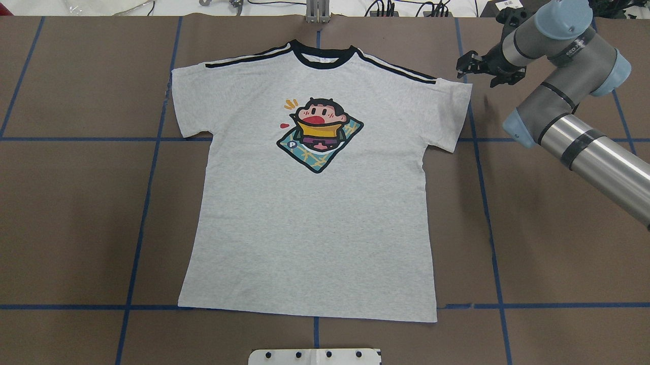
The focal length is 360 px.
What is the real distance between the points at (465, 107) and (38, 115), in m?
1.100
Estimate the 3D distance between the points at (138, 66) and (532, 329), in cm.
116.1
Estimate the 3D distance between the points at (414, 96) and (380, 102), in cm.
9.3
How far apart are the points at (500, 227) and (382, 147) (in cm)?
33.2
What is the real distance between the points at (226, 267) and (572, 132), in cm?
72.4
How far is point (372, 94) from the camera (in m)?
0.946
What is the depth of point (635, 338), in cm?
74.3
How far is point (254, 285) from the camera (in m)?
0.767
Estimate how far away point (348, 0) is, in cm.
120.4
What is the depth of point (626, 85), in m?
0.972
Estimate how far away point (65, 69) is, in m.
0.972
